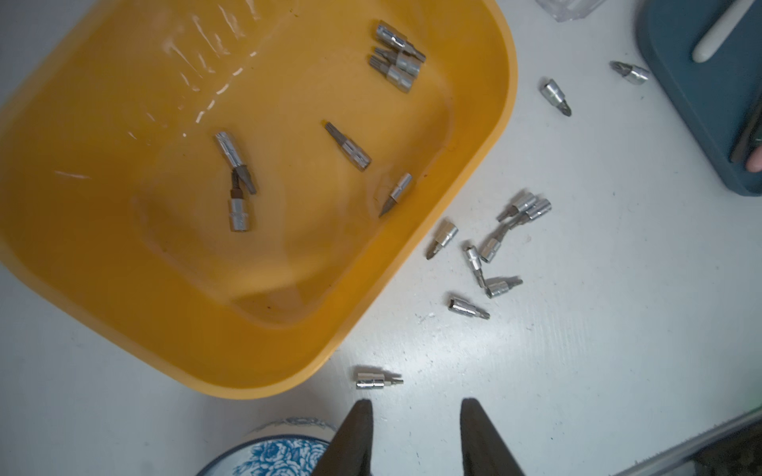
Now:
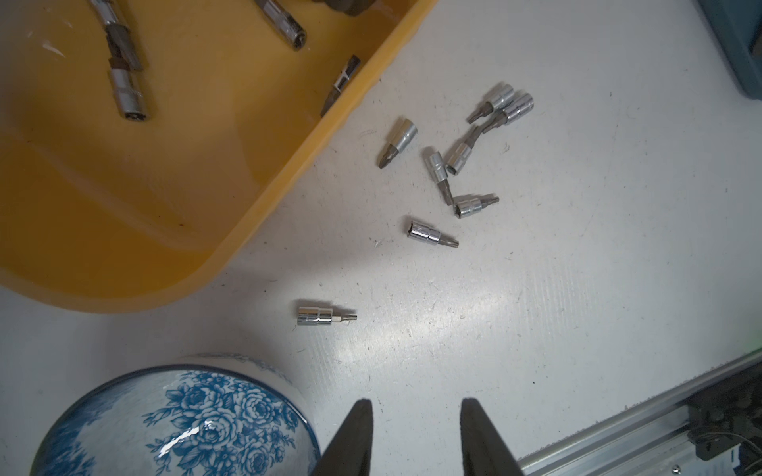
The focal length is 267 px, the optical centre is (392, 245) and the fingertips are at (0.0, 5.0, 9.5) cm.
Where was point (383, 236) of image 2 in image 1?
[427, 312]
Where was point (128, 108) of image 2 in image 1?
[237, 226]
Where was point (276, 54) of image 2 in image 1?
[348, 176]
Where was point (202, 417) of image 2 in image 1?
[274, 468]
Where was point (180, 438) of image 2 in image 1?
out of view
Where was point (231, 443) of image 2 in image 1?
out of view
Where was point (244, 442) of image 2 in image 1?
out of view
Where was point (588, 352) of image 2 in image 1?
[599, 411]
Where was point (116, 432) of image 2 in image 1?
out of view
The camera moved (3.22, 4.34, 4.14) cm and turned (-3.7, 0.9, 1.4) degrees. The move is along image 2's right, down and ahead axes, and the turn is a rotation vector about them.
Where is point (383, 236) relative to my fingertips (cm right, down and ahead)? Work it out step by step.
Same point in image 1: (427, 312)
Lens distortion: small, but non-square pixels can throw off triangulation
Depth by eye ≈ 18.6 cm
Right of the camera = (x - centre x) · depth / focal length = (383 - 392) · 18.6 / 267 = -0.6 cm
Down from the camera = (y - centre y) · depth / focal length = (236 - 245) · 18.6 / 267 = -0.6 cm
From the fingertips = (right, down, depth) - fingertips = (-0.6, -0.6, 18.6) - (0.0, 5.0, 9.5) = (-0.6, -5.6, 9.1) cm
Is that point where the fingertips would close? no
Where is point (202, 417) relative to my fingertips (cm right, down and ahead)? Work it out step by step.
Same point in image 1: (274, 468)
Lens distortion: small
Without the rotation = (274, 468) rotated by (3.7, -0.9, -1.4) degrees = (280, 444)
Parallax in x = 280 - 202 = 78 px
Pixels from centre = 280 - 392 = -112 px
Depth = (focal length · move right - pixels from centre · move ahead) / parallax = (267 · 3.22 - (-112) · 4.14) / 78 = (859.74 - (-463.68)) / 78 = 1323.42 / 78 = 17.0 cm
Right of the camera ≈ -12.2 cm
Down from the camera ≈ 10.3 cm
From the fingertips = (right, down, depth) - fingertips = (-12.2, 10.3, 17.0) - (0.0, 5.0, 9.5) = (-12.2, 5.3, 7.5) cm
Is that point where the fingertips would close? no
